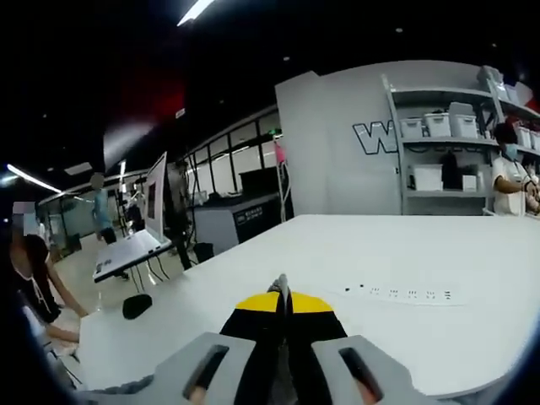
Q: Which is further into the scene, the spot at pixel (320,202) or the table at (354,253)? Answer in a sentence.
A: Comparing the spot at pixel (320,202) with the table at (354,253), the object at greater depth is the spot at pixel (320,202).
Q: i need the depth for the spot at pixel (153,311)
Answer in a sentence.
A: The spot at pixel (153,311) lies at roughly 1.0ft from the camera.
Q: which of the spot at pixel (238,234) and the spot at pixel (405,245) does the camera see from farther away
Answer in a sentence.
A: Of the spot at pixel (238,234) and the spot at pixel (405,245), the more remote from the camera is the spot at pixel (238,234).
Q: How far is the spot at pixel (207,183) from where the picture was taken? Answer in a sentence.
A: The distance from the camera to the spot at pixel (207,183) comes out to 15.6ft.
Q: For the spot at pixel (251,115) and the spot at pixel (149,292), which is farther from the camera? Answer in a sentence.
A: Of the spot at pixel (251,115) and the spot at pixel (149,292), the camera is farther from the spot at pixel (251,115).
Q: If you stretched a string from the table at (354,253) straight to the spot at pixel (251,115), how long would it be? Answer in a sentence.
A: The vector from the table at (354,253) to the spot at pixel (251,115) has a length of 12.2ft.
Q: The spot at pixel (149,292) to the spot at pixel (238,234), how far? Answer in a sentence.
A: The spot at pixel (149,292) and the spot at pixel (238,234) sit about 5.7ft from each other.
